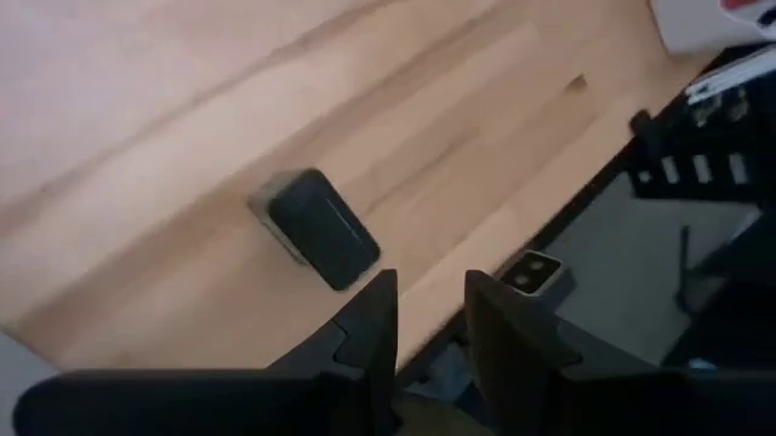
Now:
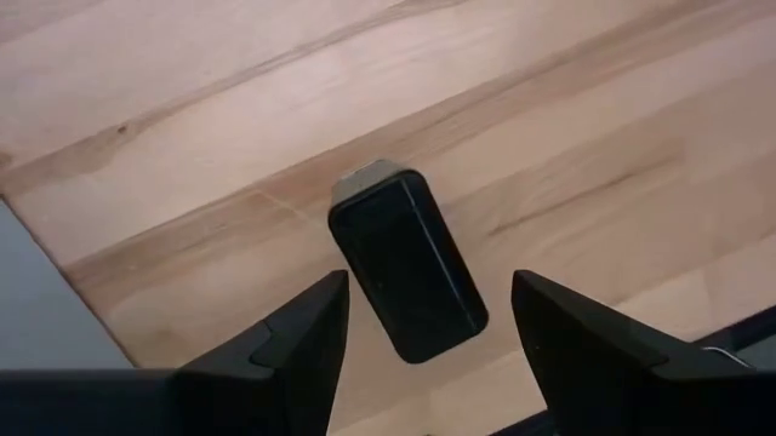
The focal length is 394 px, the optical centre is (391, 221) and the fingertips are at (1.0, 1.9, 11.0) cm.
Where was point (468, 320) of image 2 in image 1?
[370, 256]
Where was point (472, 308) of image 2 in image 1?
[371, 248]
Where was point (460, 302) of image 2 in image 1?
[364, 247]
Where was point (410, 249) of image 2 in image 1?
[325, 219]
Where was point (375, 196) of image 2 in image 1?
[294, 189]
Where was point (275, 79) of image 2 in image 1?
[181, 125]
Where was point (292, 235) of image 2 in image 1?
[222, 244]
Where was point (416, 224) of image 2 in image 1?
[325, 203]
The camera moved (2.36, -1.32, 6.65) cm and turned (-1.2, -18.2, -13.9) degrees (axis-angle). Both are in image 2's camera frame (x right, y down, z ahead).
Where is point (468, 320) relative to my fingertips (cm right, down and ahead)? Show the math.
Same point in image 1: (370, 256)
Lens distortion: small
Without the rotation = (370, 256) rotated by (1.2, 18.2, 13.9) degrees = (489, 258)
Parallax in y = 258 - 320 = -62 px
Pixels from centre = 258 - 221 = 37 px
Depth = (focal length * move down - pixels from centre * move ahead) / parallax = (394 * (-1.32) - 37 * 6.65) / (-62) = (-520.08 - 246.05) / (-62) = -766.13 / (-62) = 12.4 cm
Right of the camera = (x - centre x) * depth / focal length = (468 - 391) * 12.4 / 394 = 2.4 cm
Down from the camera = (y - centre y) * depth / focal length = (320 - 221) * 12.4 / 394 = 3.1 cm
From the fingertips = (right, down, depth) - fingertips = (2.4, 3.1, 12.4) - (1.0, 1.9, 11.0) = (1.4, 1.2, 1.4) cm
Between the fingers? maybe
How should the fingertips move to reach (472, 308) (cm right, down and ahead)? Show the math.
Same point in image 1: (371, 248)
Lens distortion: small
Without the rotation = (371, 248) rotated by (1.2, 18.2, 13.9) degrees = (492, 250)
Parallax in y = 250 - 308 = -58 px
Pixels from centre = 250 - 221 = 29 px
Depth = (focal length * move down - pixels from centre * move ahead) / parallax = (394 * (-1.32) - 29 * 6.65) / (-58) = (-520.08 - 192.85) / (-58) = -712.93 / (-58) = 12.3 cm
Right of the camera = (x - centre x) * depth / focal length = (472 - 391) * 12.3 / 394 = 2.5 cm
Down from the camera = (y - centre y) * depth / focal length = (308 - 221) * 12.3 / 394 = 2.7 cm
From the fingertips = (right, down, depth) - fingertips = (2.5, 2.7, 12.3) - (1.0, 1.9, 11.0) = (1.5, 0.8, 1.3) cm
Between the fingers? maybe
